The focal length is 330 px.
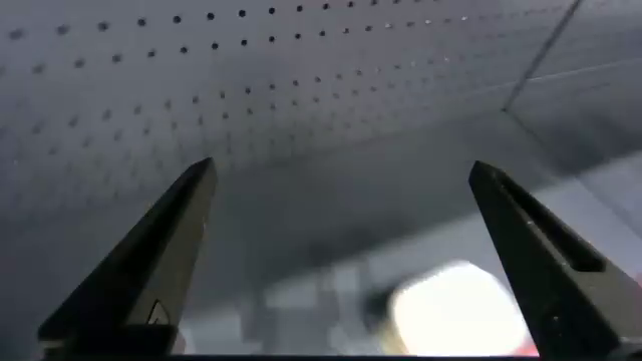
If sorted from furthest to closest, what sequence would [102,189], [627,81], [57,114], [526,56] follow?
[627,81] → [526,56] → [102,189] → [57,114]

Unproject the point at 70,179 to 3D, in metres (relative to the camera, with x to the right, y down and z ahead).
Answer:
(-0.246, -0.006, 0.323)

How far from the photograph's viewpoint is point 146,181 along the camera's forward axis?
1.181 ft

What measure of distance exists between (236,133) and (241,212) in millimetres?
88

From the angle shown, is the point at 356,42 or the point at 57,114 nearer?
the point at 57,114

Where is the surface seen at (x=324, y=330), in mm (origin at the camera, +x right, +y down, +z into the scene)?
(5, 133, 301)

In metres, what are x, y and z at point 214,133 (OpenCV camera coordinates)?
(-0.113, -0.056, 0.354)

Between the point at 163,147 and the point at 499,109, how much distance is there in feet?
1.718

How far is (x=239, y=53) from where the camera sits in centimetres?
30.4

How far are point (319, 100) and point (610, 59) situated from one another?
0.586 m

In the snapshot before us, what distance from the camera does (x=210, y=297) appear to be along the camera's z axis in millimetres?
311

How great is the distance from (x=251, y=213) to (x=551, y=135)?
0.490 meters

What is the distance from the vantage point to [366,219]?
0.385 metres

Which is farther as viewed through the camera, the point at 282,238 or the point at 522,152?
the point at 522,152

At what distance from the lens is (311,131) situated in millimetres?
410

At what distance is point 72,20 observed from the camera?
9.30 inches

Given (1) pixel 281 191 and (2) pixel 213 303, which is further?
(1) pixel 281 191

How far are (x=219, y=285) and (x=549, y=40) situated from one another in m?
0.557

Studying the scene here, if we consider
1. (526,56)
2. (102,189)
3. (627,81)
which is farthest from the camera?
(627,81)

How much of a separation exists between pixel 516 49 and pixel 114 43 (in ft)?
1.615

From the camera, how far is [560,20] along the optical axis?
451 mm

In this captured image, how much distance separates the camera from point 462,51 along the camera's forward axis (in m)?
0.420

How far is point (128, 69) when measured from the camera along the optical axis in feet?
0.903
